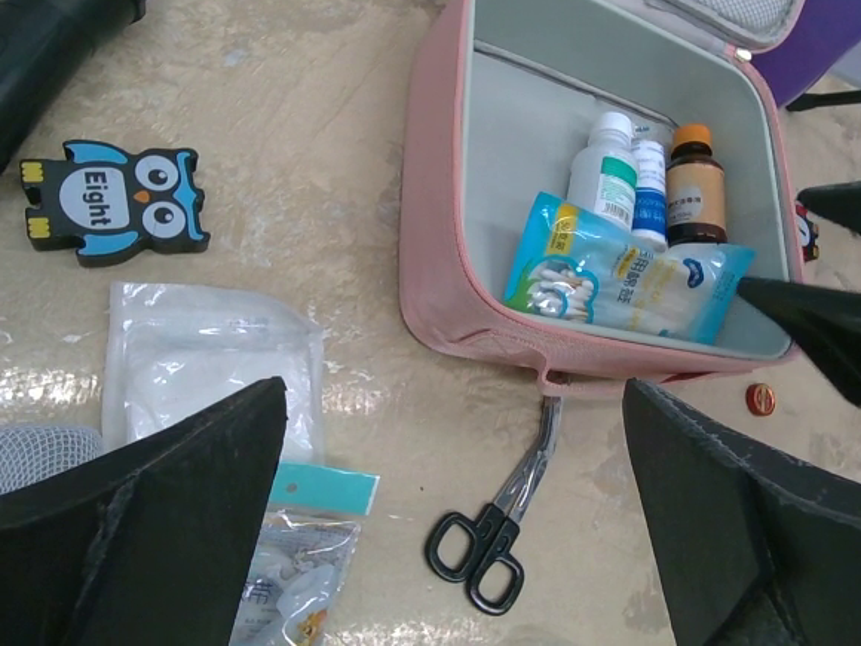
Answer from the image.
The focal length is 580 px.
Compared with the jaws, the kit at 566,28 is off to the right.
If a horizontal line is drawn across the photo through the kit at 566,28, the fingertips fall below it.
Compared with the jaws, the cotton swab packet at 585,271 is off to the right.
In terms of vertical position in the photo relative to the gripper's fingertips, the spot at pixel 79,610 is further down.
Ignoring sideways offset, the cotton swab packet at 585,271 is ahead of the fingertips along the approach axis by 16.4 centimetres.
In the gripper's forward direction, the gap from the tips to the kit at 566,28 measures 31.0 centimetres.
